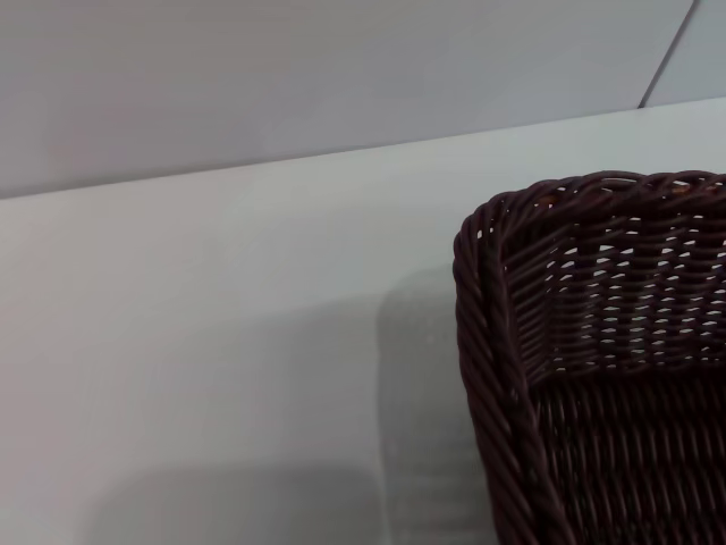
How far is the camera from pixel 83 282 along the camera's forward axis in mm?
356

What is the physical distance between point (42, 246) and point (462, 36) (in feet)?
0.815

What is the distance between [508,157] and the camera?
0.439m

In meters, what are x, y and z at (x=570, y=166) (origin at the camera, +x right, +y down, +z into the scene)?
(0.135, -0.069, 0.438)

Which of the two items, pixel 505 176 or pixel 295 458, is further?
pixel 505 176

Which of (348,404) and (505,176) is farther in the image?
(505,176)

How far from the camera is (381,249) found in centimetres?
38.6

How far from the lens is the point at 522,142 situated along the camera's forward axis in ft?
1.469

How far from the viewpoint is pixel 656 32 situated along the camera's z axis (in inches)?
16.36

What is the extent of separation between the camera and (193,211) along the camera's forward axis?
1.282 feet

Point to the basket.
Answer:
(590,363)

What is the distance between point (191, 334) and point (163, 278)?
1.50 inches

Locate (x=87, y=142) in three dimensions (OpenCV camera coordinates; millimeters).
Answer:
(-136, -68, 354)

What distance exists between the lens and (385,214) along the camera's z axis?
403mm

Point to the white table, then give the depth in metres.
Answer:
(205, 363), 0.333 metres

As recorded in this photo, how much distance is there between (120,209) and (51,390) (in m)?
0.113

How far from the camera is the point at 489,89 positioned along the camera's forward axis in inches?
16.18

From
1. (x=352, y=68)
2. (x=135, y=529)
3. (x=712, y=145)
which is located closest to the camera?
(x=135, y=529)

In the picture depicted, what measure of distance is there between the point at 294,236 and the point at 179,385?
10.7 cm
